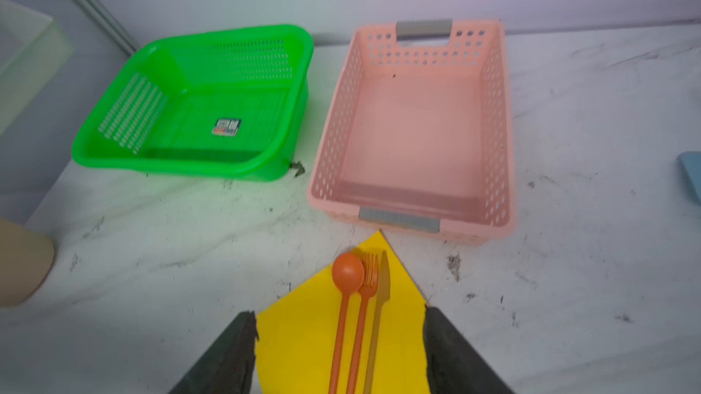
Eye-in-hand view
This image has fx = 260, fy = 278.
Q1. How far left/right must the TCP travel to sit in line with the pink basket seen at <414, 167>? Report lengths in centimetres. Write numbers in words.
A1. twelve centimetres right

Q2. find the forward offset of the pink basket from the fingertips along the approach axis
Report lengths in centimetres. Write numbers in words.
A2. twenty-seven centimetres

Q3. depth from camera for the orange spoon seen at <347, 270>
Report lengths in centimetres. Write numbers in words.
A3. thirty-one centimetres

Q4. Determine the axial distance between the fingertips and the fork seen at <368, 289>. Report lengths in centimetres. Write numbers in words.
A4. sixteen centimetres

